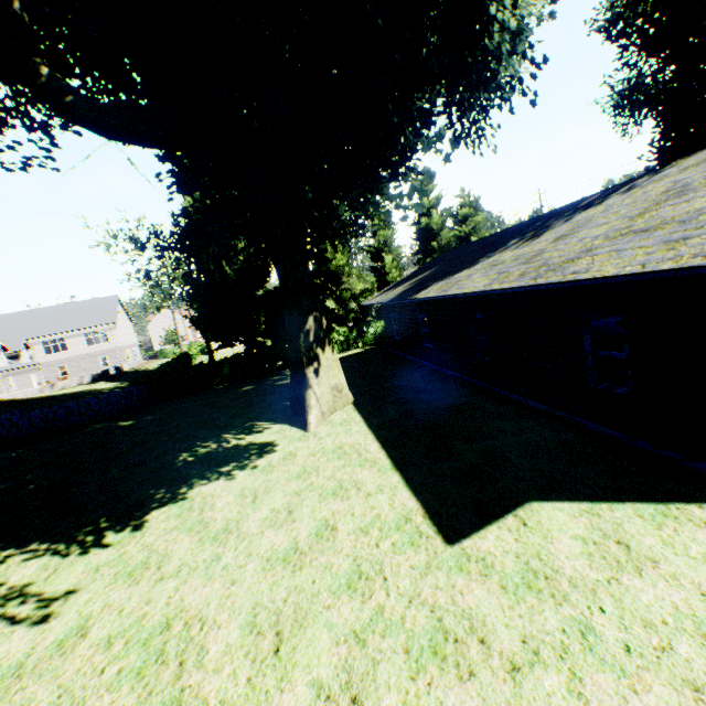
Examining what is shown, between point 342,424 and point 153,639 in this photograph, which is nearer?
point 153,639

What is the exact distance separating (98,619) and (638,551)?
7992 mm

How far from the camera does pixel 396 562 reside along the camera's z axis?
5.41m

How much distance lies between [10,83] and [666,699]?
73.1 ft

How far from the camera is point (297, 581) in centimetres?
544

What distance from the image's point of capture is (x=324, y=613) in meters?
4.77

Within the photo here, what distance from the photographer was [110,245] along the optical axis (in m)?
33.8

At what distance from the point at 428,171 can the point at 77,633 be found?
19.3 metres

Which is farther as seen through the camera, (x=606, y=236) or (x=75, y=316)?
(x=75, y=316)

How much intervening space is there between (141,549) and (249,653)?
407 centimetres

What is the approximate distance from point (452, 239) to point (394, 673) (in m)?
34.8

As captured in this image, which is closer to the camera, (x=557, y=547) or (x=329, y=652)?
(x=329, y=652)

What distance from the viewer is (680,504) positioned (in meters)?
5.35

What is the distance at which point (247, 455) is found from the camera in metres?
11.1

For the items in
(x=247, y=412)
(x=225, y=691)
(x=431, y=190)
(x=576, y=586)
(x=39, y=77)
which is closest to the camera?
(x=225, y=691)

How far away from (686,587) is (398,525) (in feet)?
12.3

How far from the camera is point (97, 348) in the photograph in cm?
5031

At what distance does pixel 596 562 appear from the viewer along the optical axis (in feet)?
15.4

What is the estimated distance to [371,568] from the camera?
5391 mm

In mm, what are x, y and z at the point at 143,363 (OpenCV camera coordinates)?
(-34328, 1721, 57969)

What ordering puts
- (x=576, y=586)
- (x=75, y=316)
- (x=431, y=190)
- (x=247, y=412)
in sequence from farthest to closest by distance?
(x=75, y=316)
(x=431, y=190)
(x=247, y=412)
(x=576, y=586)

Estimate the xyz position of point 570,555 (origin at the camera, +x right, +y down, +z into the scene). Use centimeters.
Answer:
(300, 279, 487)

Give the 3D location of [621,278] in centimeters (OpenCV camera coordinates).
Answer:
(395, -110, 519)
